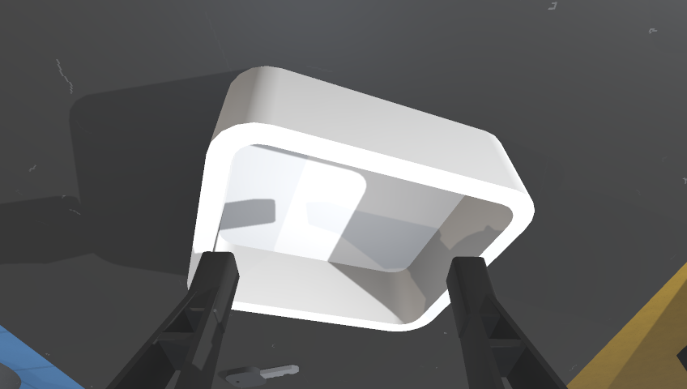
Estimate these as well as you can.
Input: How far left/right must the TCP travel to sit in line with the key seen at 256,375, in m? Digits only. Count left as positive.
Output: 0.059
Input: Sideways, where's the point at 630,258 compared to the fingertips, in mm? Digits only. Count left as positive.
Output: -139
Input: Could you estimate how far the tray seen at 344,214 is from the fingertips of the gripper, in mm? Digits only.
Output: 40
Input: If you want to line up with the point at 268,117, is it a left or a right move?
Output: left
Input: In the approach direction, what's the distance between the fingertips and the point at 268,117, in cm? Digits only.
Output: 1.0
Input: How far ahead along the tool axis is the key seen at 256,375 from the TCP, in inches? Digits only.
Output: 1.7
